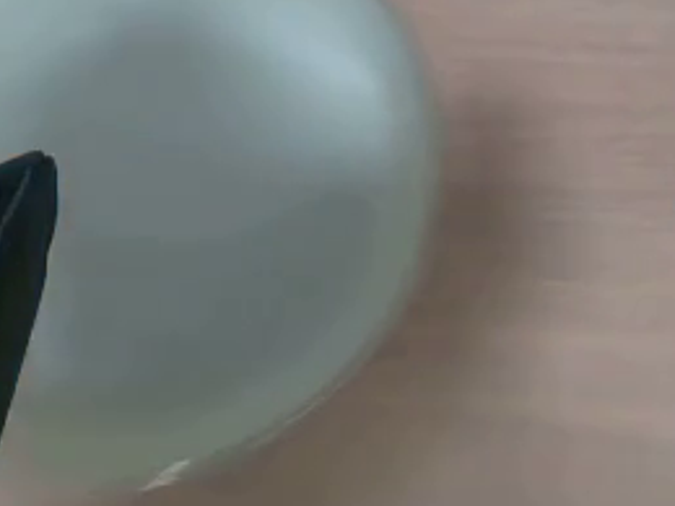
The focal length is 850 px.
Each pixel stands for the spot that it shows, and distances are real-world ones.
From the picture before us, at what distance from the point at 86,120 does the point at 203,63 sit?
0.04 m

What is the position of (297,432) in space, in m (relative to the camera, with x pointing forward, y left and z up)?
(0.207, 0.010, -0.043)

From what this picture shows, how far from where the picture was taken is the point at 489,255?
22.1 cm

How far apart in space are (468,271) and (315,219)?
43mm

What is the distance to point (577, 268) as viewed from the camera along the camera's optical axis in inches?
8.58

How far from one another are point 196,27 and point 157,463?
0.12m

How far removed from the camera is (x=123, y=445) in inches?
8.10

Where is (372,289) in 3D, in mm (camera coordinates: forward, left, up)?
(218, -9, -9)

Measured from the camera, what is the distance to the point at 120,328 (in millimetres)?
217

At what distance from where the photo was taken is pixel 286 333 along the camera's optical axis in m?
0.21

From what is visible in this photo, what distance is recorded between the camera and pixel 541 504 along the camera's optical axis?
0.20m

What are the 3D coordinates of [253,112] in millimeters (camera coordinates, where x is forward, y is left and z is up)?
(239, 24, 40)

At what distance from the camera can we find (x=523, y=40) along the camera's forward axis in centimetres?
24.5

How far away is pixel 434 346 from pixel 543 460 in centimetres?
3.7

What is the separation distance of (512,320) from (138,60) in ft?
0.43

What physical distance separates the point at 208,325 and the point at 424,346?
0.06 m

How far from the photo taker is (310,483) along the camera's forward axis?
20.2 cm

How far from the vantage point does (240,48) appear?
0.24m
